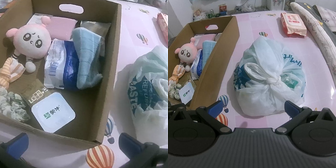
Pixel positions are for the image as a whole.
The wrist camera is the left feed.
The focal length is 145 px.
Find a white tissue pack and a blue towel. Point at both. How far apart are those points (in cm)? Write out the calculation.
White tissue pack: at (52, 114), depth ≈ 25.3 cm
Blue towel: at (87, 55), depth ≈ 28.8 cm
Gap across the image ≈ 13.3 cm
Depth gap = 28.8 − 25.3 = 3.5 cm
Total distance = √(gap across the image² + depth gap²) = √(13.3² + 3.5²) = 13.8 cm
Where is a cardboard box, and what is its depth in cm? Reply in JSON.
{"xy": [111, 69], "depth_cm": 22.9}
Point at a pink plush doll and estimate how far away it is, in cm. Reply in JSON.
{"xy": [32, 41], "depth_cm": 30.8}
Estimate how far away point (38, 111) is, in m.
0.252
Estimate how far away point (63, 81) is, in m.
0.307
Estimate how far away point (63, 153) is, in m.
0.287
